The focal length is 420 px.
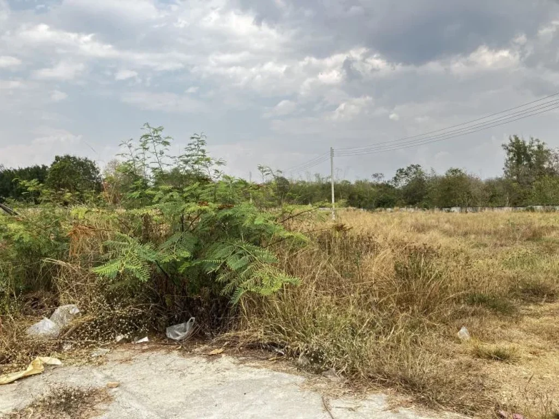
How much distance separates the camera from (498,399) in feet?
8.85

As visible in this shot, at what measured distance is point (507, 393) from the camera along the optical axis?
2.88 m

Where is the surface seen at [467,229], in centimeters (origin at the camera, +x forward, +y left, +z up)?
(1455, -648, -69)

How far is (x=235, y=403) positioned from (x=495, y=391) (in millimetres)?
1754

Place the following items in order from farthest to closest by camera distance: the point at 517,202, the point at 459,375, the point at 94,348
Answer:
the point at 517,202, the point at 94,348, the point at 459,375

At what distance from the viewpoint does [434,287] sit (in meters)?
4.78

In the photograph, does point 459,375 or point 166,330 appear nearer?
point 459,375

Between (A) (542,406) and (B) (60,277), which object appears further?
(B) (60,277)

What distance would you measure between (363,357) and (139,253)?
6.47 feet

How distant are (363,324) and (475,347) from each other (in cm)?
106

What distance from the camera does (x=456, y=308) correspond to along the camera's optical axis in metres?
4.83

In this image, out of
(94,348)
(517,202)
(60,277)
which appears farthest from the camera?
(517,202)

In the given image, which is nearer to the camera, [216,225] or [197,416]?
[197,416]

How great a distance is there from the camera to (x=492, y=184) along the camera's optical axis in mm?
37906

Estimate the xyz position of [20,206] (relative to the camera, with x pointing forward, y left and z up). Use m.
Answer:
(5.64, 3.46, 0.04)

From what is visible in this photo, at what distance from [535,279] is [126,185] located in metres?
5.75

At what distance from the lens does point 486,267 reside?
21.1ft

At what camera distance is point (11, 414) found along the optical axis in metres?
2.61

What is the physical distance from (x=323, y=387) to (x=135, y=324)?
6.76 ft

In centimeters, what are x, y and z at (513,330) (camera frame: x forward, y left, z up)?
(443, -246, -127)

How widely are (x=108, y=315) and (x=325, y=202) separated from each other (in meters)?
2.43

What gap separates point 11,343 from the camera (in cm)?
361

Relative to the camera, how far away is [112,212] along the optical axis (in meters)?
4.91
